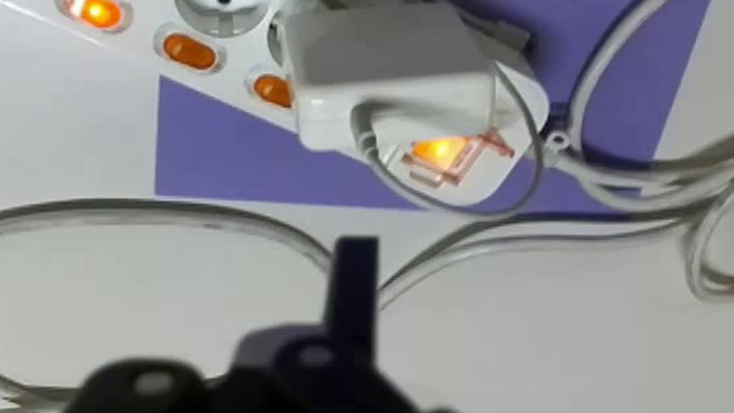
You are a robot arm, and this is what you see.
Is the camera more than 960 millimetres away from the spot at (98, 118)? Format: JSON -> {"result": false}
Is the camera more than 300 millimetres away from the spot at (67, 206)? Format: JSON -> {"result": true}
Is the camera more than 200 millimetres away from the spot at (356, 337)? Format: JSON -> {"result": false}
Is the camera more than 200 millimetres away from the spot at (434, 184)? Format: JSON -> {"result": true}
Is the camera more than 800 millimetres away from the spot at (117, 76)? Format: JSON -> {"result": false}
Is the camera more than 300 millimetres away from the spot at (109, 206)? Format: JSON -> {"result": true}
